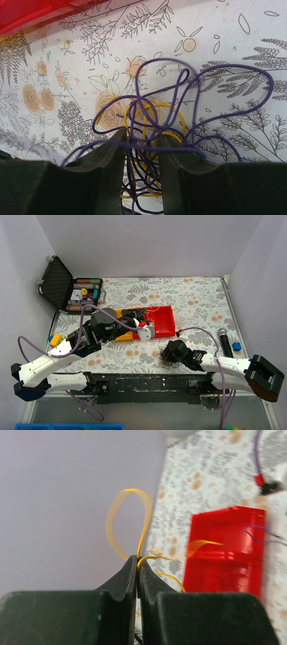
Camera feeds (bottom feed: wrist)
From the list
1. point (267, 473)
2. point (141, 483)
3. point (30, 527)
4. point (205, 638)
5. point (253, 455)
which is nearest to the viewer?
point (205, 638)

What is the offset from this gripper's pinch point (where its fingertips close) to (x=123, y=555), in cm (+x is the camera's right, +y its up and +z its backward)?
(-7.0, -5.0, -59.3)

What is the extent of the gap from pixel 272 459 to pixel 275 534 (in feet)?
0.667

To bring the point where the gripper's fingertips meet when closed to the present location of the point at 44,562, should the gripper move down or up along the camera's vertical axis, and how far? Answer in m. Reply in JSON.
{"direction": "down", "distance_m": 0.063}

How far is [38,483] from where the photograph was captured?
0.578 metres

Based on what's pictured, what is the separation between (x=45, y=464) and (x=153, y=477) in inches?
18.13

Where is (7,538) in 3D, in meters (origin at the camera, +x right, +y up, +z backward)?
(-0.409, 0.003, -0.538)

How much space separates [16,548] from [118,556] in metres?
0.365

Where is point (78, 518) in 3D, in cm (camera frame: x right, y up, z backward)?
(-23.0, 7.7, -65.4)

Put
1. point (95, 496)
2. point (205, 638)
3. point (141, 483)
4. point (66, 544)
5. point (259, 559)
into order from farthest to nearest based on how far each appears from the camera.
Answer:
1. point (141, 483)
2. point (95, 496)
3. point (66, 544)
4. point (259, 559)
5. point (205, 638)

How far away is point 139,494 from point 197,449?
0.298 metres

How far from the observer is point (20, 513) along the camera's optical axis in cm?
55.4

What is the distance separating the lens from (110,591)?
76 millimetres

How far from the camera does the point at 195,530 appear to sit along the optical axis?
0.522 meters

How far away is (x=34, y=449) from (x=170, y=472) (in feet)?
1.771

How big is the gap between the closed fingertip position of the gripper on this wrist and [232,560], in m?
0.325

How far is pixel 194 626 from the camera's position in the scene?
0.098 feet

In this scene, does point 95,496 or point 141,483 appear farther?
point 141,483

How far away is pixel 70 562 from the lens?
64.3 centimetres

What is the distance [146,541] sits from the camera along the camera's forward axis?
0.831m

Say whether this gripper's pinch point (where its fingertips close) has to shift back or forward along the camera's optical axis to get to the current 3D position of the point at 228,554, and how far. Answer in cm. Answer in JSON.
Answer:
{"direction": "forward", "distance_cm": 25.5}

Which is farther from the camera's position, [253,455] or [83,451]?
[83,451]

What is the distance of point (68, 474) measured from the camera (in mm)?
629

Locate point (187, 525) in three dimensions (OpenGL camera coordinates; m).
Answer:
(0.173, 0.047, -0.639)

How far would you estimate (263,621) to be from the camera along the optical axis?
31mm

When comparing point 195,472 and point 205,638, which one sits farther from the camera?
point 195,472

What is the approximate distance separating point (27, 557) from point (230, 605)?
2.170ft
